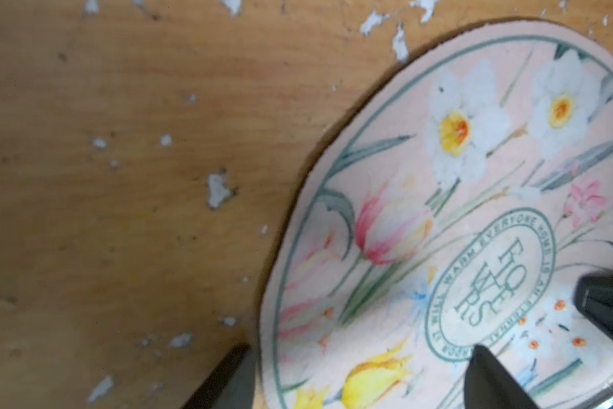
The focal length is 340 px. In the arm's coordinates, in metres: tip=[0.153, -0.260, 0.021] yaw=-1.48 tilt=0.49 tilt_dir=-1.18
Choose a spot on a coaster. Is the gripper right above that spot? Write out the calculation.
Coaster: at (479, 191)
Spot straight below the gripper: (331, 337)
Error right in the image ≈ 0.052 m
Error up in the image ≈ 0.035 m
Image right, in the arm's axes = (cos(yaw), sin(yaw)) = (cos(-1.48), sin(-1.48)) = (0.091, -0.996)
Image up, in the arm's axes = (-sin(yaw), cos(yaw)) = (0.996, 0.091)
Move = error right · image right + error up · image up = 0.052 · (0.091, -0.996) + 0.035 · (0.996, 0.091) = (0.040, -0.049) m
New position = tip + move = (0.153, -0.260) + (0.040, -0.049) = (0.193, -0.309) m
Distance to move = √(0.040² + (-0.049)²) = 0.063 m
Lined up (within 0.02 m)? 0.063 ≥ 0.02, so no
